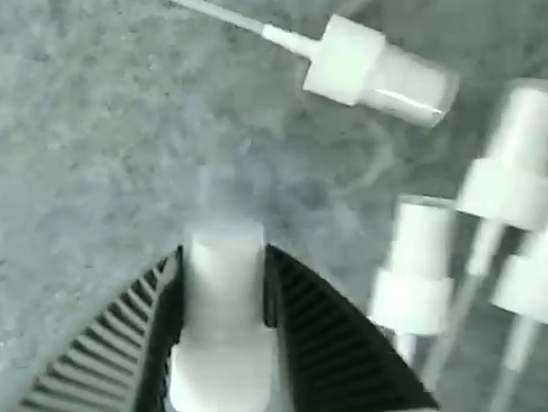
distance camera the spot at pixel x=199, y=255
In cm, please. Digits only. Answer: 12.9
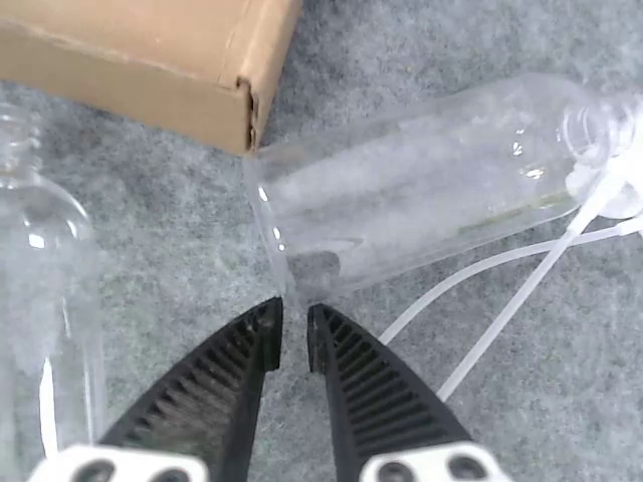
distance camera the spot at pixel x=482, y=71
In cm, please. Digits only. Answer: 15.3
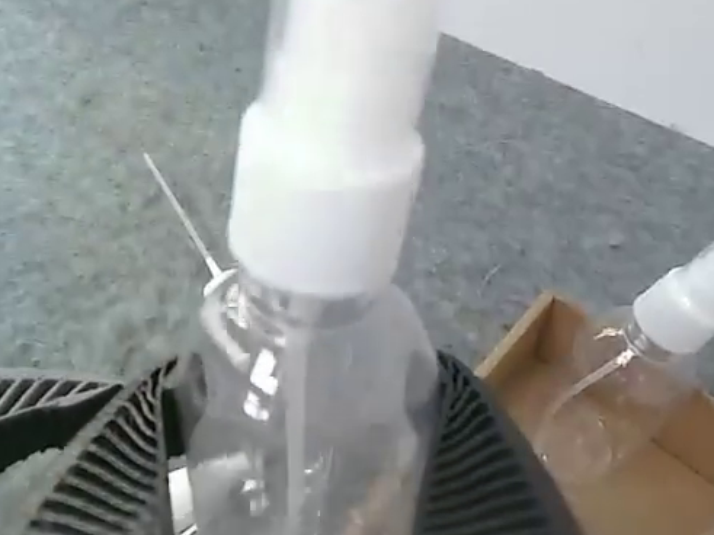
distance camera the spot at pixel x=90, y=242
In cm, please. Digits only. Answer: 40.4
